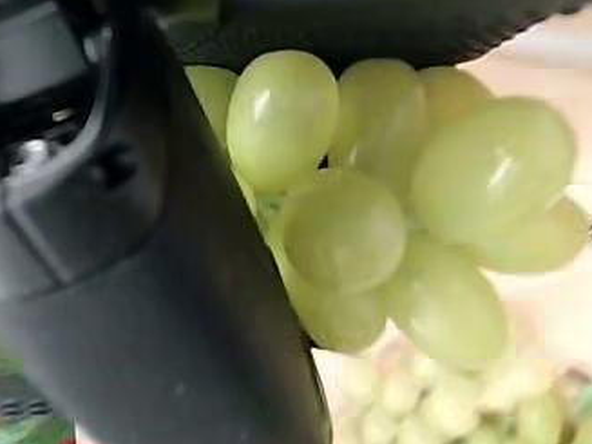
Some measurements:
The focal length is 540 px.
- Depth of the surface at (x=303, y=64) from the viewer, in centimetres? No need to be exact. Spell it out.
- nine centimetres
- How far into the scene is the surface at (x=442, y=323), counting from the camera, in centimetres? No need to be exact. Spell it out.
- ten centimetres
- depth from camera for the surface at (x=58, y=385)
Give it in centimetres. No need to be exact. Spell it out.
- seven centimetres
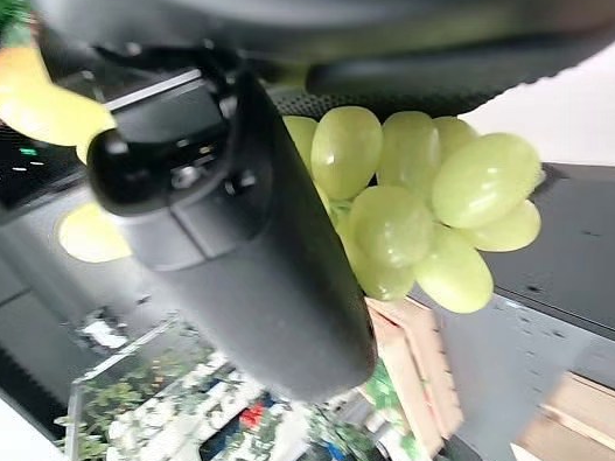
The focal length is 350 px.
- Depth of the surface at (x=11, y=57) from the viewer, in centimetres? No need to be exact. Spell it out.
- eight centimetres
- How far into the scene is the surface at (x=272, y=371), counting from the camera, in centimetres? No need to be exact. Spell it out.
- eight centimetres
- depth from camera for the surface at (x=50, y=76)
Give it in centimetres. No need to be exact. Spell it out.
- five centimetres
